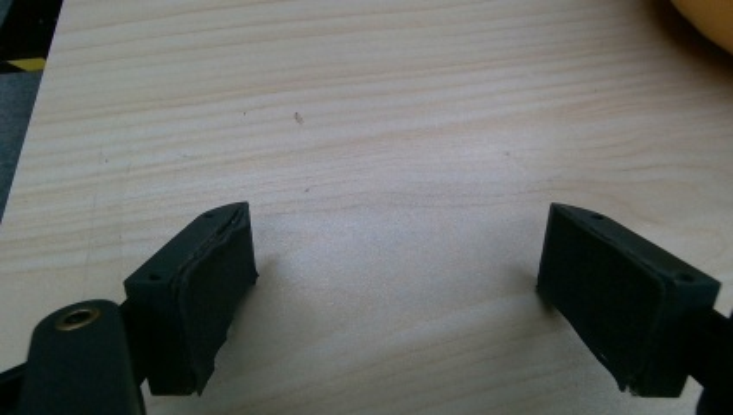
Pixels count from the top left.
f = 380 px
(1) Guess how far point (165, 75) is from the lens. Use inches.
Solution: Roughly 5.5in from the viewpoint.
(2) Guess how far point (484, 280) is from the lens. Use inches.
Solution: Roughly 4.0in from the viewpoint.
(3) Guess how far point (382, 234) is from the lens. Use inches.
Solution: Roughly 4.3in from the viewpoint.
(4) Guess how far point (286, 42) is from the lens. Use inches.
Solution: Roughly 5.9in from the viewpoint.
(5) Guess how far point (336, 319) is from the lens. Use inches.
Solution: Roughly 3.8in from the viewpoint.
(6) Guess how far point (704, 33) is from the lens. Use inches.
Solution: Roughly 5.3in from the viewpoint.
